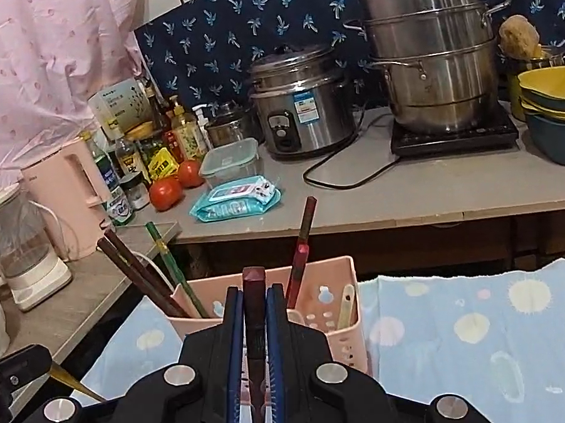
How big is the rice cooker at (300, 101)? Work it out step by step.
Actual size ≈ 27.6 cm
Edges: (292, 47), (310, 156)
Size in pixels = √((310 − 292)² + (156 − 47)²) = 110 px
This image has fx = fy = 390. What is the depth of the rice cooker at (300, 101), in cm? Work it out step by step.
Distance from the camera = focal length × actual size / size in pixels = 390 × 27.6 / 110 = 97.9 cm
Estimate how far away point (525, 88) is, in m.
0.570
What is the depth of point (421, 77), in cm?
68.5
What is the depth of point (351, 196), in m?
0.732
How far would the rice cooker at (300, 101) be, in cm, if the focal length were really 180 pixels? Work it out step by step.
Distance from the camera = focal length × actual size / size in pixels = 180 × 27.6 / 110 = 45.2 cm
